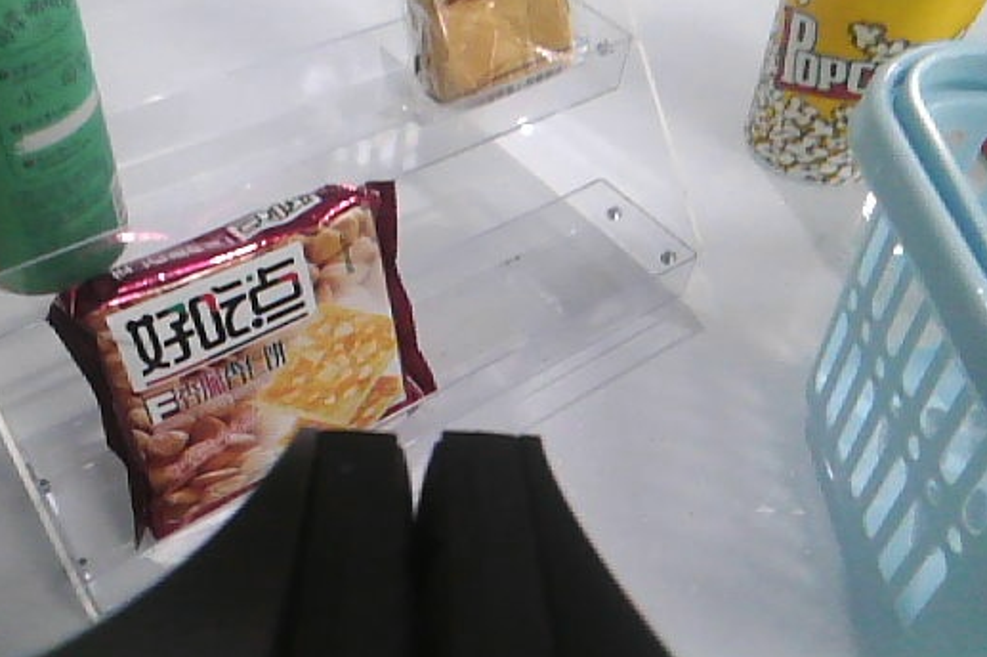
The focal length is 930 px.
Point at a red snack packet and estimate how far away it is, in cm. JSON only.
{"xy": [268, 327], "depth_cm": 37.9}
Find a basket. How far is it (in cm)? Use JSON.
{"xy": [921, 371], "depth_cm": 35.0}
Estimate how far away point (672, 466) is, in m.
0.454
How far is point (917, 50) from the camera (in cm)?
37.0
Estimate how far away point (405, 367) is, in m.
0.439
